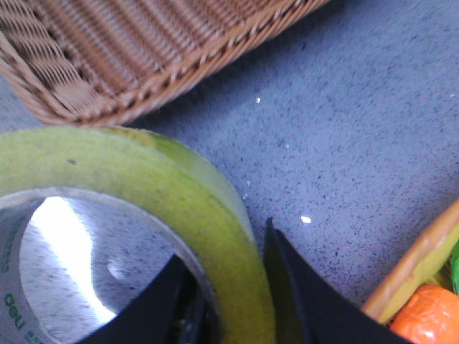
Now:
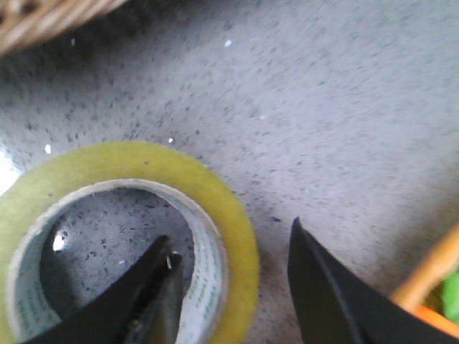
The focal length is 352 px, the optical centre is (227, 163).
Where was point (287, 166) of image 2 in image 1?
[310, 179]
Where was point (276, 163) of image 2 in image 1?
[301, 178]
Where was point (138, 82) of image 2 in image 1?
[200, 130]
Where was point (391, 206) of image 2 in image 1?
[402, 207]
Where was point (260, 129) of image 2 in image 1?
[286, 154]
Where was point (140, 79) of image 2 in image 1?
[201, 128]
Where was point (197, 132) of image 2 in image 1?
[241, 159]
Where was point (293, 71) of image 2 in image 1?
[307, 113]
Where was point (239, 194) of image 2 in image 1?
[274, 201]
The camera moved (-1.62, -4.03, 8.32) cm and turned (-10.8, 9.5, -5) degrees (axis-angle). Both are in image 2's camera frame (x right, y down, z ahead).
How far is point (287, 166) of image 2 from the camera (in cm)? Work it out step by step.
Match in image 1: (310, 179)
Lens distortion: small
Corrected for the turn = (310, 179) rotated by (10.8, -9.5, 5) degrees = (252, 117)
Parallax in y = 117 - 166 = -49 px
Pixels from centre = 117 - 163 = -46 px
Depth = (focal length × move down - pixels from centre × move ahead) / parallax = (352 × (-4.03) - (-46) × 8.32) / (-49) = (-1418.56 - (-382.72)) / (-49) = -1035.84 / (-49) = 21.1 cm
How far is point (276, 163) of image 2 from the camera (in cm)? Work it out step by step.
Match in image 1: (301, 178)
Lens distortion: small
Corrected for the turn = (301, 178) rotated by (10.8, -9.5, 5) degrees = (243, 115)
Parallax in y = 115 - 163 = -48 px
Pixels from centre = 115 - 163 = -48 px
Depth = (focal length × move down - pixels from centre × move ahead) / parallax = (352 × (-4.03) - (-48) × 8.32) / (-48) = (-1418.56 - (-399.36)) / (-48) = -1019.2 / (-48) = 21.2 cm
